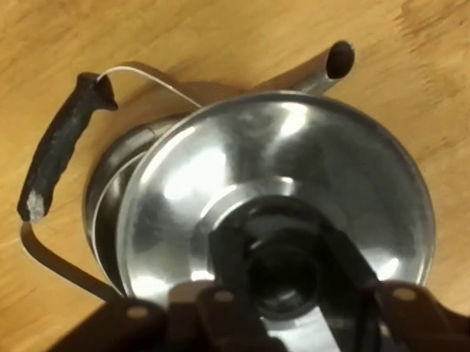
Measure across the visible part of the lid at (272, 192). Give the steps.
True span: about 9.0 cm
Edges: (121, 206), (422, 180)
Span in the image = sqrt((422 - 121)^2 + (206 - 180)^2) = 302 px
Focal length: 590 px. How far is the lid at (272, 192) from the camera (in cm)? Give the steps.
Depth = focal length * true span / span in the image = 590 * 9.0 / 302 = 17.6 cm
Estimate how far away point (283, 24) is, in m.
0.30
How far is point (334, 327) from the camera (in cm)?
16.2
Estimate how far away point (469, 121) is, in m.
0.32
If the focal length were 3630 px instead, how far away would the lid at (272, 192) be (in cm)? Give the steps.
Depth = focal length * true span / span in the image = 3630 * 9.0 / 302 = 108.2 cm
